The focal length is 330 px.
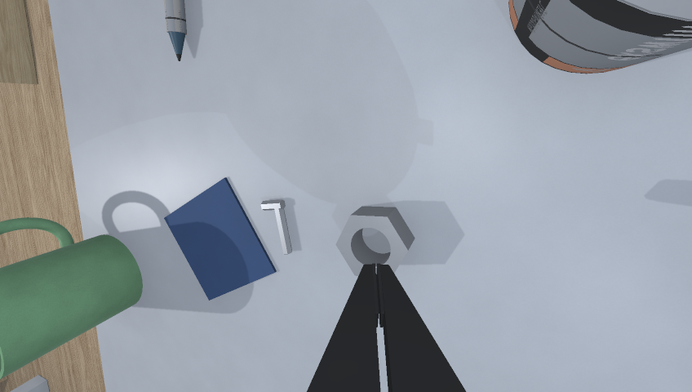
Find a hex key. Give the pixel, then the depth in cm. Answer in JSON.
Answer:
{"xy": [281, 222], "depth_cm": 23.3}

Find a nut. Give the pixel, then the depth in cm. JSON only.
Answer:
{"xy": [379, 221], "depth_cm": 18.9}

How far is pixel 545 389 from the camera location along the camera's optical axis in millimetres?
196

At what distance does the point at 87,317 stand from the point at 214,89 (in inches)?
8.58

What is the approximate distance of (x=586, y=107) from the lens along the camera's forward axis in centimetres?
15.7

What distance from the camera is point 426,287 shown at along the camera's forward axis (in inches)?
8.25

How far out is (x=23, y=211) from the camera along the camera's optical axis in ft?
5.471

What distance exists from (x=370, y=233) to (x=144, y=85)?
0.208m

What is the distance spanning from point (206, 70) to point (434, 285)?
21.1 centimetres

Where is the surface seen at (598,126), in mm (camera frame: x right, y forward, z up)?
(119, 157, 33)

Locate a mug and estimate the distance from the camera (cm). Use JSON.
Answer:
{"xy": [61, 291], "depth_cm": 26.1}

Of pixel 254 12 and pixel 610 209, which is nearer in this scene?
pixel 610 209

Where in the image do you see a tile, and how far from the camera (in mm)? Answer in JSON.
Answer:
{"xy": [219, 241], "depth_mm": 265}

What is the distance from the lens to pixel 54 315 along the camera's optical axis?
254mm

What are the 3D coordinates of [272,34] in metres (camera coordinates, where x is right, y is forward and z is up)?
(-0.046, 0.209, 0.101)

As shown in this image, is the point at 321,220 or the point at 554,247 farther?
the point at 321,220

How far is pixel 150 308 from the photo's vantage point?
0.325 metres

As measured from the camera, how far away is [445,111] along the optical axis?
181 mm

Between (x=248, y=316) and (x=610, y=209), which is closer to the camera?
(x=610, y=209)

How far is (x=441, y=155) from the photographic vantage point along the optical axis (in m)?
0.187

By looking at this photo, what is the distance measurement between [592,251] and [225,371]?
0.301m
